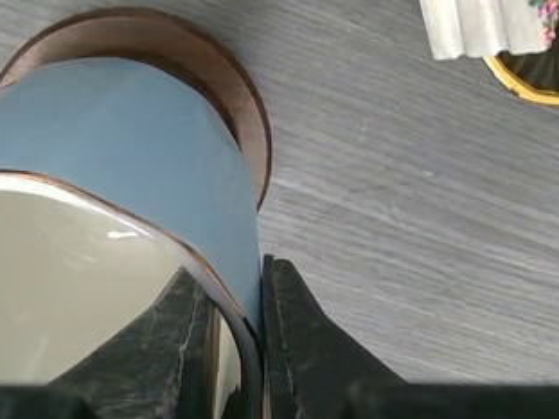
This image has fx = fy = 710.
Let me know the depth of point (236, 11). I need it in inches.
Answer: Around 8.3 in
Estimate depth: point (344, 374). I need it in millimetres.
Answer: Around 83 mm
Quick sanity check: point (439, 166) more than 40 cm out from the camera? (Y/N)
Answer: N
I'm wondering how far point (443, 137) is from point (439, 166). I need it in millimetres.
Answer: Around 10 mm
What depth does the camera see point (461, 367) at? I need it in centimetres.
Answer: Around 26.7 cm
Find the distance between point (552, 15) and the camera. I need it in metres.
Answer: Around 0.153 m
